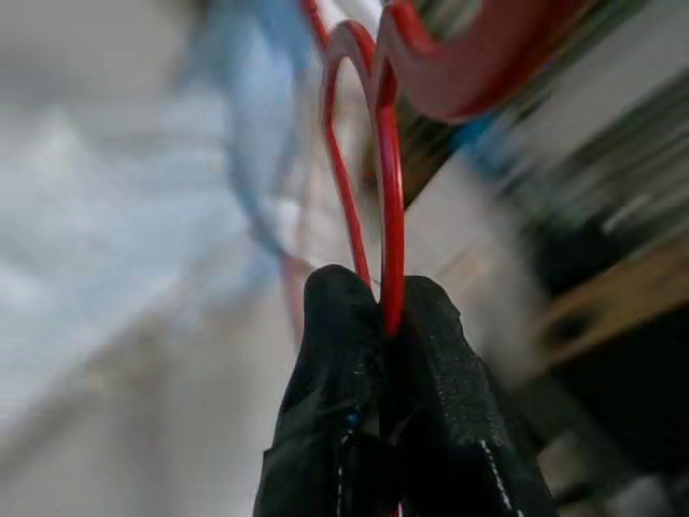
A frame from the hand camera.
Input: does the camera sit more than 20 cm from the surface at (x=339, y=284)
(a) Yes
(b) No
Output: b
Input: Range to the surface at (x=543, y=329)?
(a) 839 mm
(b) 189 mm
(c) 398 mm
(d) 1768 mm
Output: a
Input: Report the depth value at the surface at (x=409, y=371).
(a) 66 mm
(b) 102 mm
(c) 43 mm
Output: a
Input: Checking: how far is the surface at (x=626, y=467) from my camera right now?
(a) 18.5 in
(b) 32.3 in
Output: b
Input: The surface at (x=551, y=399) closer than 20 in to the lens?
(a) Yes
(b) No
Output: b
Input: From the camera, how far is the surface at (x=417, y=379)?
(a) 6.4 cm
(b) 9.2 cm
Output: a
